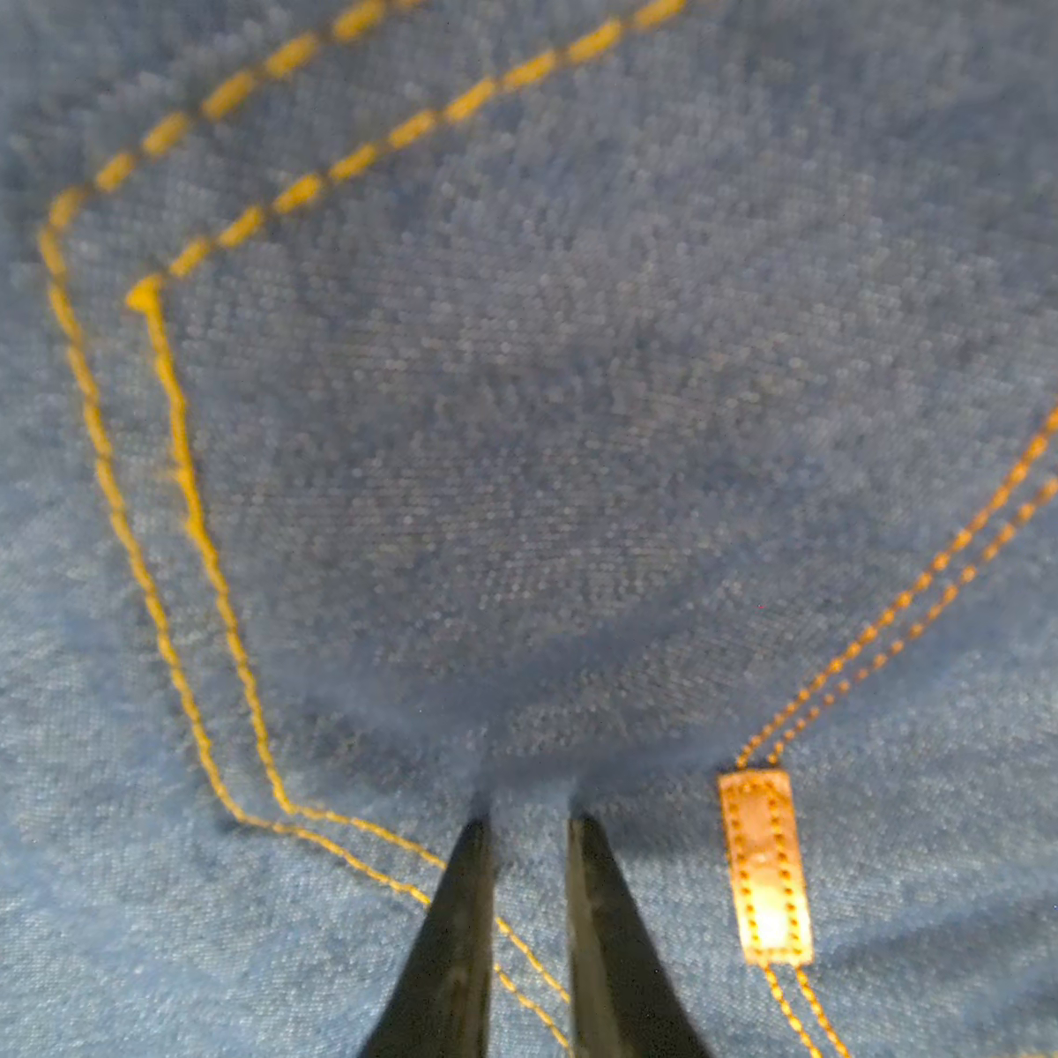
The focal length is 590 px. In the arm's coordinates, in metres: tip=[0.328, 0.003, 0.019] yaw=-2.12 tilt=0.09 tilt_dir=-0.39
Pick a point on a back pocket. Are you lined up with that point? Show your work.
Back pocket: pixel (540, 410)
Where the gripper would land: (533, 854)
Offset right in the picture ≈ 0.001 m
Offset up in the picture ≈ 0.067 m
Picture right, in the arm's axes = (cos(yaw), sin(yaw)) = (cos(-2.12), sin(-2.12)) = (-0.522, -0.853)
Picture up, in the arm's axes = (-sin(yaw), cos(yaw)) = (0.853, -0.522)
Move = offset right · picture right + offset up · picture up = 0.001 · (-0.522, -0.853) + 0.067 · (0.853, -0.522) = (0.057, -0.036) m
Target = tip + move = (0.328, 0.003) + (0.057, -0.036) = (0.385, -0.033) m
Length of the move = √(0.057² + (-0.036)²) = 0.067 m
Lined up (within 0.02 m)? 0.067 ≥ 0.02, so no
